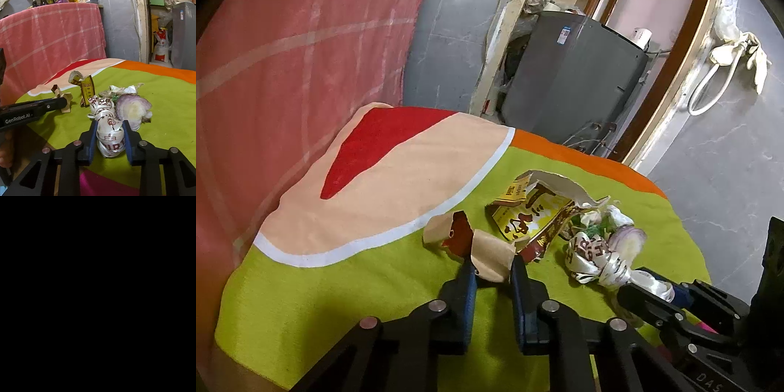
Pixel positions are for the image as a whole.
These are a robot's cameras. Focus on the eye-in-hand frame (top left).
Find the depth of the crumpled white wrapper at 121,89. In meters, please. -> Approximately 0.157 m.
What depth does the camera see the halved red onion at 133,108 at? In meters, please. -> 0.131 m from the camera.
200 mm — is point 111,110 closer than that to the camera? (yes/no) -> yes
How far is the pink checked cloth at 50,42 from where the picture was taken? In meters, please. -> Around 0.278 m.
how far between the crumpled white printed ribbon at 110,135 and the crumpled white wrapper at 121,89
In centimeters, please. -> Around 8.2 cm.
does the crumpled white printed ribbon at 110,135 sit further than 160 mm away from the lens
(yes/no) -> no
